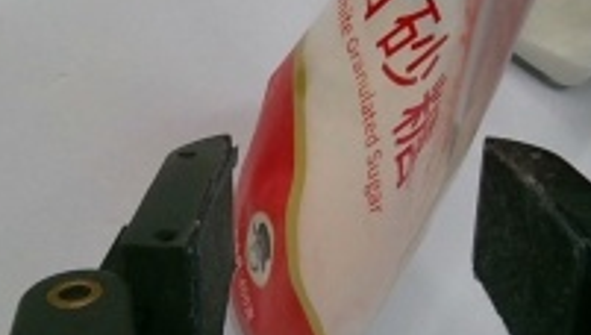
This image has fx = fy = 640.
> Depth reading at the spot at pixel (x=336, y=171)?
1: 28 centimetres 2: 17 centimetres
2
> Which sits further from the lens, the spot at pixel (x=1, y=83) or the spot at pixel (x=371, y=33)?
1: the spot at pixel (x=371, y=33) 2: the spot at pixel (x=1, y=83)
2
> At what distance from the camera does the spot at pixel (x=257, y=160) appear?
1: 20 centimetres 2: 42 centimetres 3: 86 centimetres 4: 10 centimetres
1
